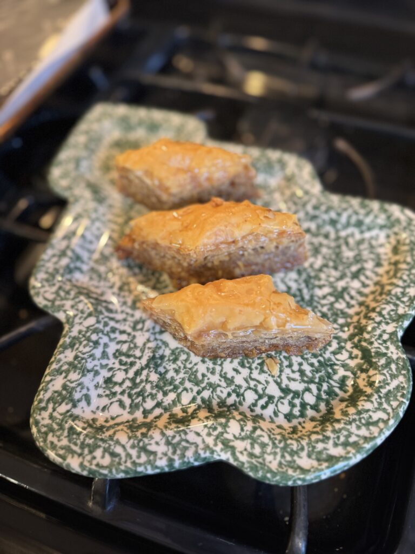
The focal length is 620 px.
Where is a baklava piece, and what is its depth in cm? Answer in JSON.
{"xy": [237, 320], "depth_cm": 26.3}
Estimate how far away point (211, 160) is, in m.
0.317
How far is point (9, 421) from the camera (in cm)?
29.2
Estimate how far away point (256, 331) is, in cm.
26.5
